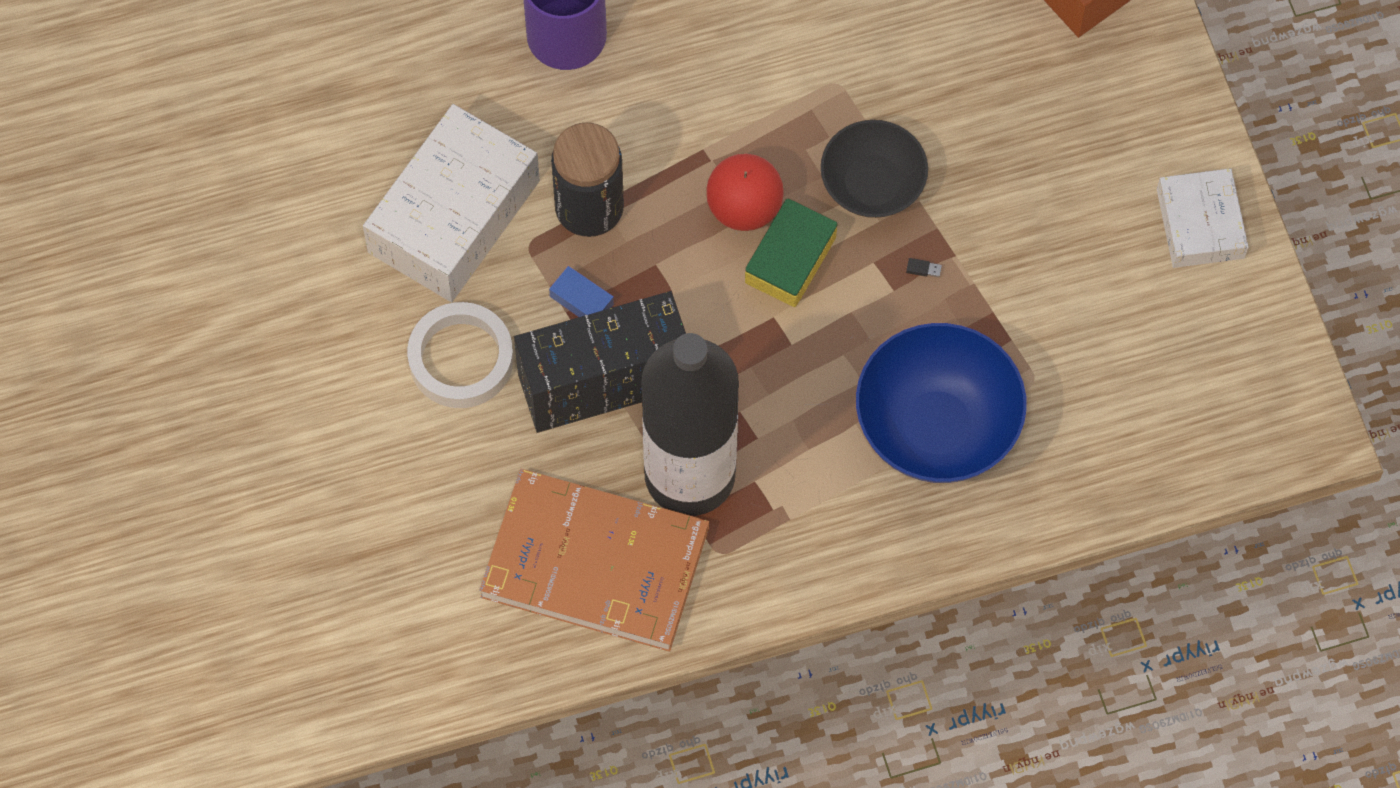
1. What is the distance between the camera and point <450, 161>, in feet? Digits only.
12
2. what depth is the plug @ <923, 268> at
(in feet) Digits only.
12
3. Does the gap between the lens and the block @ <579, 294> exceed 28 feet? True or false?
false
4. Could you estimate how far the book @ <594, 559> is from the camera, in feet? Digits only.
11
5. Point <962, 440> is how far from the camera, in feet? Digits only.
12
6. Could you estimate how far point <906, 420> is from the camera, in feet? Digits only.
12
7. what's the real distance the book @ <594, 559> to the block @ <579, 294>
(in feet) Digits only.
1
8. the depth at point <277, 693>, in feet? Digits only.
11
